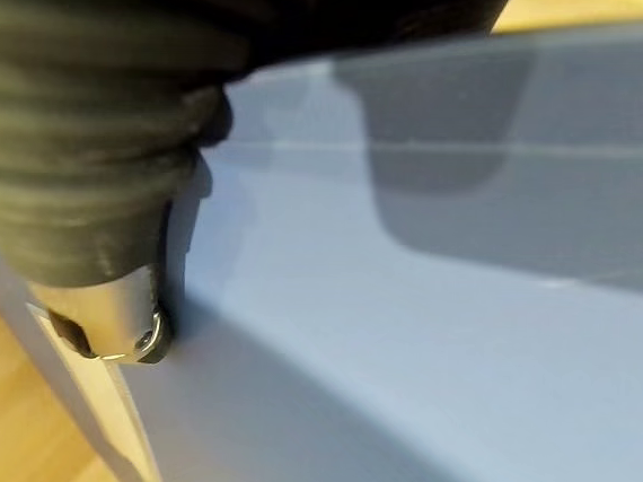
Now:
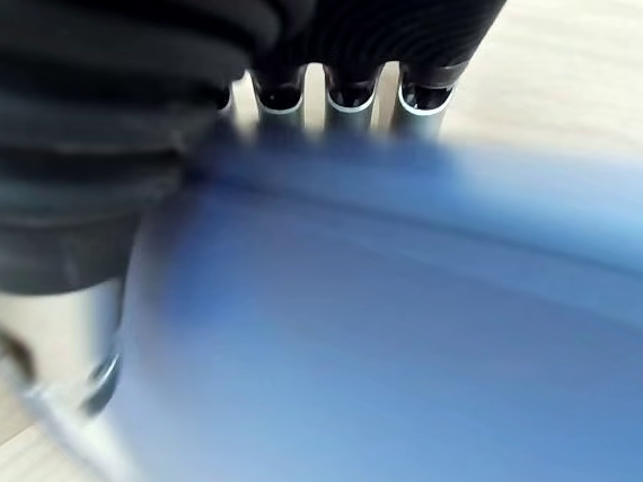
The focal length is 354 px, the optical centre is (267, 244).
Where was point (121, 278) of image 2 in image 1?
on the gripper
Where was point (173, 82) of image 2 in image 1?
on the gripper
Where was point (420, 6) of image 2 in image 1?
on the gripper
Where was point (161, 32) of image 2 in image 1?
on the gripper
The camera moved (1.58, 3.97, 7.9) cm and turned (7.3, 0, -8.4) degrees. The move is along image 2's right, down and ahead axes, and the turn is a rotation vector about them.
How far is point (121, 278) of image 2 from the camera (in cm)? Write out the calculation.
In image 1: it moves with the camera, so can't triangulate
Depth by eye: about 9.5 cm
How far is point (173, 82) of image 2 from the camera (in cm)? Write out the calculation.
In image 1: it moves with the camera, so can't triangulate
Depth by eye: about 6.5 cm
